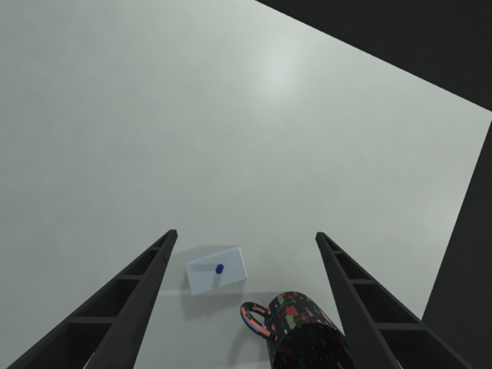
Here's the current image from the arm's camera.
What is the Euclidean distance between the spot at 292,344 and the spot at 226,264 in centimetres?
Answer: 13
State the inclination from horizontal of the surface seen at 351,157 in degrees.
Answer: 0
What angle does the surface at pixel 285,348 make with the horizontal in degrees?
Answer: 0
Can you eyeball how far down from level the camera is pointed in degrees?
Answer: 80
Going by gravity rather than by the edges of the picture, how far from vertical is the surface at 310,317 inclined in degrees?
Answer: 0
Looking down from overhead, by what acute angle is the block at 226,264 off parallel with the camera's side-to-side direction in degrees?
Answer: 16
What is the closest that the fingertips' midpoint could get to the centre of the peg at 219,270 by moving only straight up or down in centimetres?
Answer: 6
